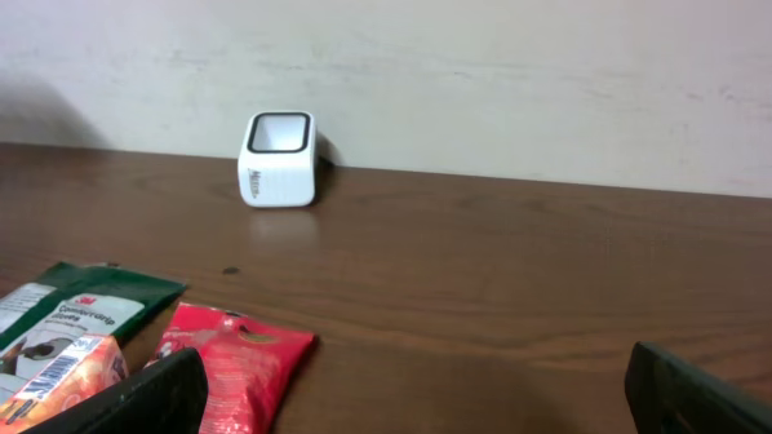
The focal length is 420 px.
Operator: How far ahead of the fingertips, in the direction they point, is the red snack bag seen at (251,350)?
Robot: 14.4 centimeters
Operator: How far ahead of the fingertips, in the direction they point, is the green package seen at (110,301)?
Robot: 20.7 centimeters
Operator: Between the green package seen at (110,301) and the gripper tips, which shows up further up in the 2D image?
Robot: The green package seen at (110,301)
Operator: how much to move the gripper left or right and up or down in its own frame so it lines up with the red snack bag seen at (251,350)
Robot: Left 10.4 centimeters, down 11.4 centimeters
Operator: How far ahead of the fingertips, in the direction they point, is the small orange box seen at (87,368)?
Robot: 11.0 centimeters
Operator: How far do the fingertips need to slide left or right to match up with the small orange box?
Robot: Left 18.5 centimeters
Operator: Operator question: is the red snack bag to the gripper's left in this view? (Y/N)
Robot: Y
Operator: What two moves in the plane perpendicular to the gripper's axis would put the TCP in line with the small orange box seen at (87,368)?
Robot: Left 18.5 centimeters, down 9.9 centimeters
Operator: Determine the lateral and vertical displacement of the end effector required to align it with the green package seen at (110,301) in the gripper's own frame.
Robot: Left 24.2 centimeters, down 11.9 centimeters
